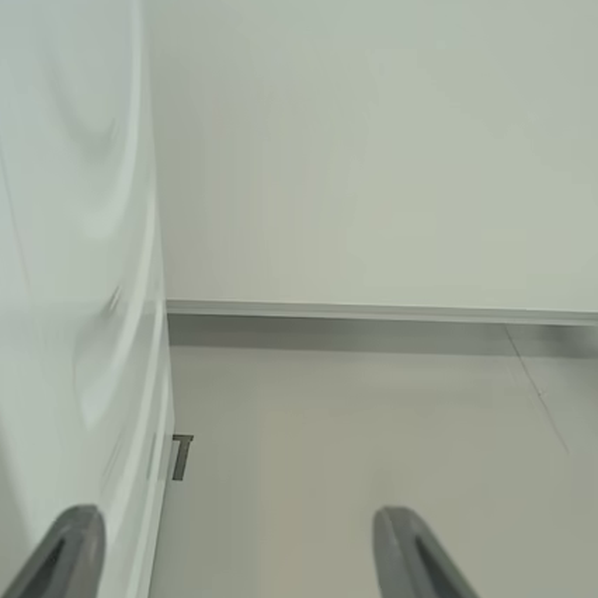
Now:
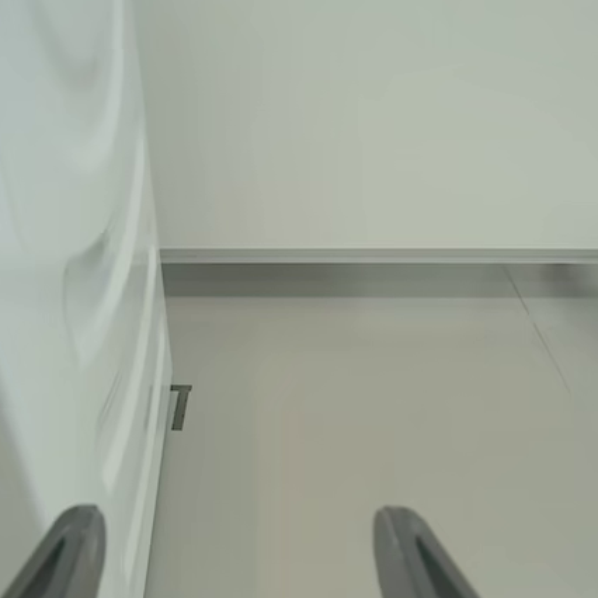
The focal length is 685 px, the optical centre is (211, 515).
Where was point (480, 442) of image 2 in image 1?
[479, 502]
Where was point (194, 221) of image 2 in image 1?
[200, 271]
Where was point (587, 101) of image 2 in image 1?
[587, 173]
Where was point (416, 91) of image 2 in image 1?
[420, 159]
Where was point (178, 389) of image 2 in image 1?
[180, 439]
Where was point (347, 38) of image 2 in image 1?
[355, 107]
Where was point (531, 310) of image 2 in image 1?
[530, 370]
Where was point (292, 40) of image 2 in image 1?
[302, 107]
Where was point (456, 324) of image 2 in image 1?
[456, 382]
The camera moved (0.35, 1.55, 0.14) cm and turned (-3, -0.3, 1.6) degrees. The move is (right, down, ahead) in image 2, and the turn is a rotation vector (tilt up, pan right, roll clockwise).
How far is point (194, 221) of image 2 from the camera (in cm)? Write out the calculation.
Match in image 1: (200, 271)
Lens distortion: small
With the camera's turn undone = (200, 271) rotated by (3, 0.3, -1.6) degrees = (196, 230)
Parallax in y = 230 − 221 = 9 px, too small to triangulate
Depth ≈ 81.8 cm
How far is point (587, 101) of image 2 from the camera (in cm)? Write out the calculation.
Match in image 1: (587, 173)
Lens distortion: too large to triangulate
Depth ≈ 70.7 cm
